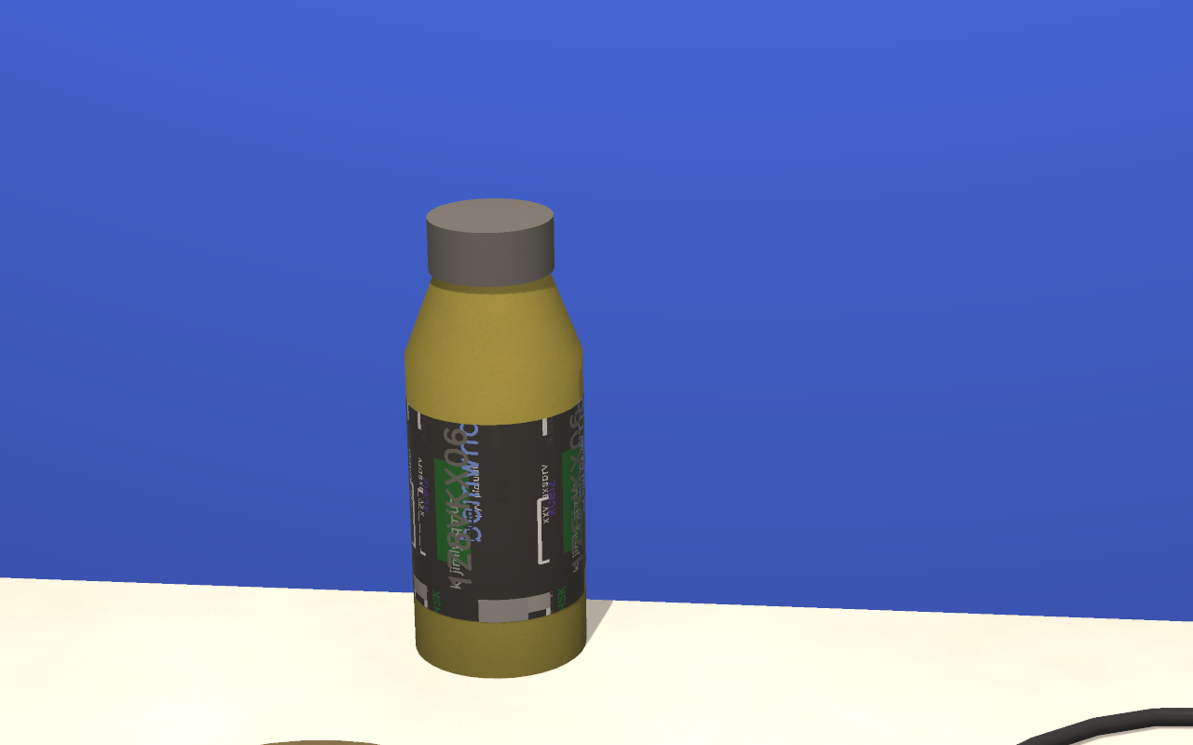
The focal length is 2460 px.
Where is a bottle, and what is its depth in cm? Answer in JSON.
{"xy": [496, 448], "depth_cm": 57.5}
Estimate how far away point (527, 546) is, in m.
0.585
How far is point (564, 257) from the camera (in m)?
0.881
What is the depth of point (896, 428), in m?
0.889
